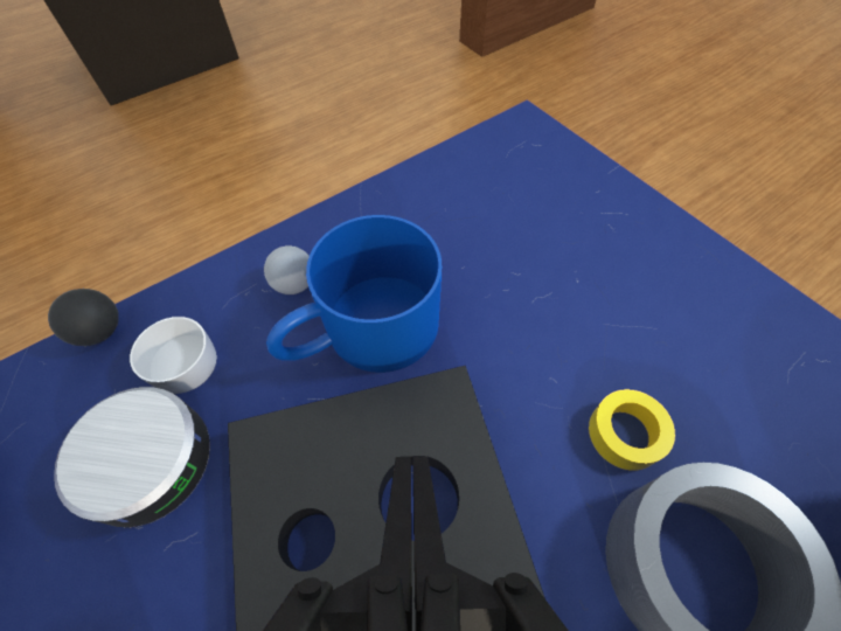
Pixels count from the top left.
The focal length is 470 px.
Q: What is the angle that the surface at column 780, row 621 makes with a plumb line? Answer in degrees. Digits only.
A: 0
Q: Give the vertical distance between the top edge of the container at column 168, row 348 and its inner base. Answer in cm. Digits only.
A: 2.3
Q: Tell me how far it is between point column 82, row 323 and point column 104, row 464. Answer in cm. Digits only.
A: 11.5
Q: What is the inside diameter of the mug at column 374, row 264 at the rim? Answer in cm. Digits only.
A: 8.7
